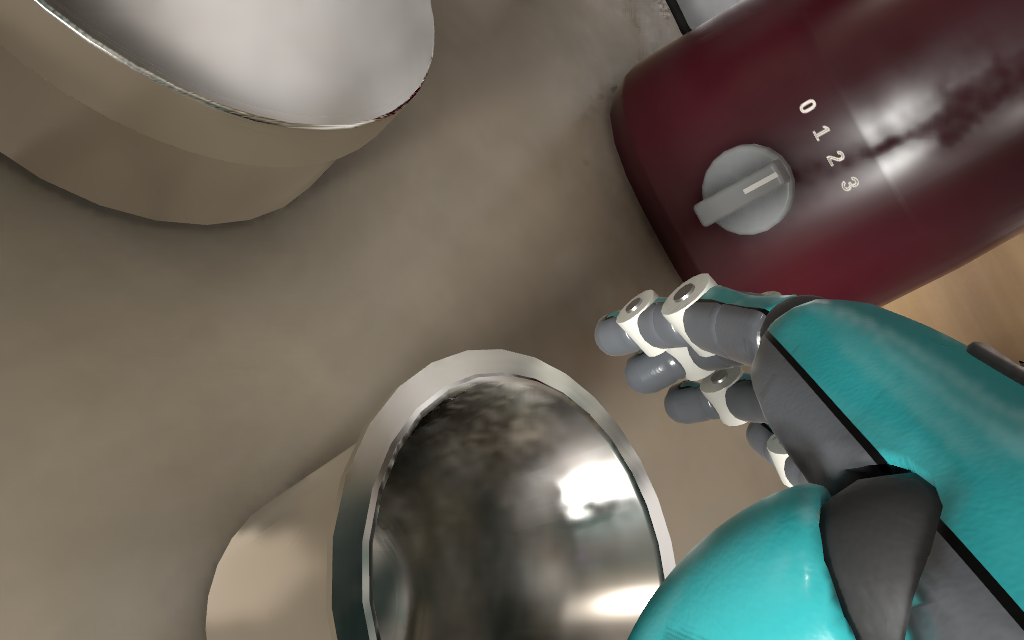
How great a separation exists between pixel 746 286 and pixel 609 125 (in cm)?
10.7

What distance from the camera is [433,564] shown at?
0.168 metres

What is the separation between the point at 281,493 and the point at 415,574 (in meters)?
0.043

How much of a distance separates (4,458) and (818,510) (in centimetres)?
14.2

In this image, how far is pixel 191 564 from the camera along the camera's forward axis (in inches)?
5.64

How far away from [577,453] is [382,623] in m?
0.070

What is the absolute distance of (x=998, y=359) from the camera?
6.2 cm

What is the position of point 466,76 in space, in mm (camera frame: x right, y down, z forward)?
(-19, -100, 278)

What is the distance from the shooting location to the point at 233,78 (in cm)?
13.0

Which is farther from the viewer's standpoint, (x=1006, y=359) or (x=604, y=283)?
(x=604, y=283)

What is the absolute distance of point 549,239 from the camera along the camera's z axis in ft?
0.903

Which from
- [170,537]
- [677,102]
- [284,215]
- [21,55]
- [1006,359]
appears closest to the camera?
[1006,359]

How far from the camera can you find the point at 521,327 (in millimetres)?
243

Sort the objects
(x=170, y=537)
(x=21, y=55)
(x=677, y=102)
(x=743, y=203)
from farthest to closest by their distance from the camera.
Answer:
(x=677, y=102)
(x=743, y=203)
(x=170, y=537)
(x=21, y=55)

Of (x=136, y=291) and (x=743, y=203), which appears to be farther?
(x=743, y=203)

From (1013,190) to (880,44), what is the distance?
0.258ft

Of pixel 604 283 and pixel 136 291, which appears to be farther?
pixel 604 283

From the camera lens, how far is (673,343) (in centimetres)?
12.1

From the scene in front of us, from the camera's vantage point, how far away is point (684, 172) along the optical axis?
31.9 centimetres

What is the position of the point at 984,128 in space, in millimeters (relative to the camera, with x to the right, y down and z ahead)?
(182, -74, 261)

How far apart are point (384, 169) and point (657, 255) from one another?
0.515 ft

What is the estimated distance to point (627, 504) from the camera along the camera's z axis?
13.3 centimetres

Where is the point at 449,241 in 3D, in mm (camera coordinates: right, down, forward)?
(-22, -27, 234)
